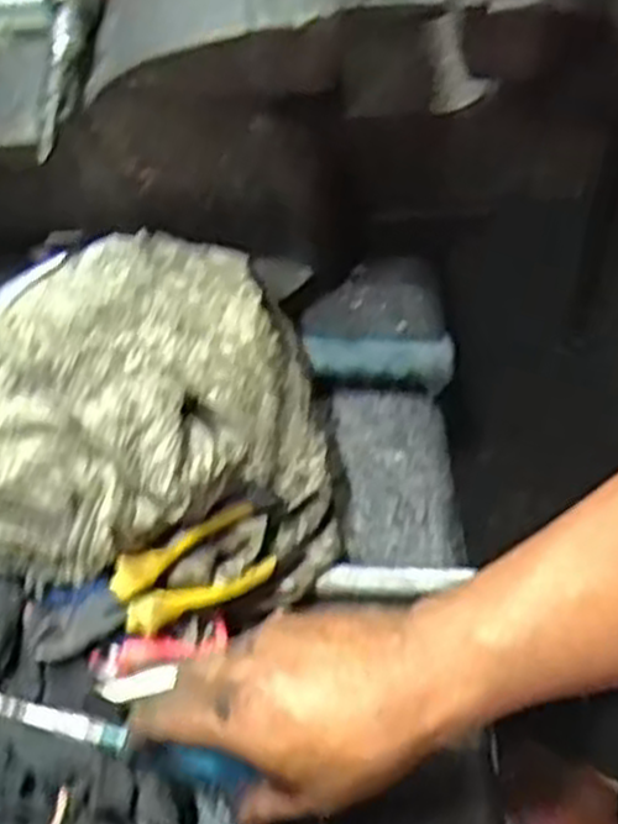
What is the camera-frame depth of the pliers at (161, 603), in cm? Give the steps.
Edge pixels: (29, 636), (268, 521)
Real span across the line of sight ≈ 15.3 cm
Apparent span = √((268 − 29)² + (636 − 521)²) = 265 px
Focal length ≈ 990 px
Depth = focal length × real span / apparent span = 990 × 15.3 / 265 = 57.2 cm
